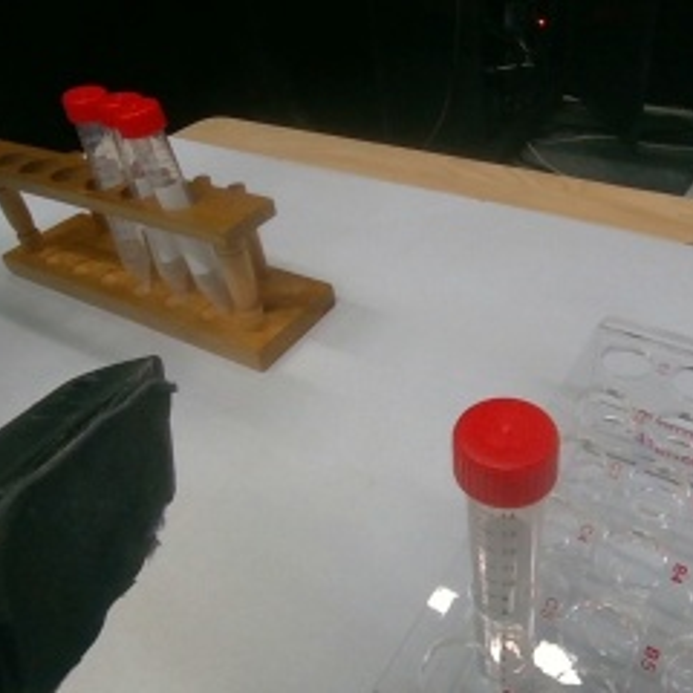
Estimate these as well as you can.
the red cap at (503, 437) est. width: 20 millimeters.
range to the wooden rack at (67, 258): 421 millimeters.
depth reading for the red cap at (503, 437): 121 millimeters.
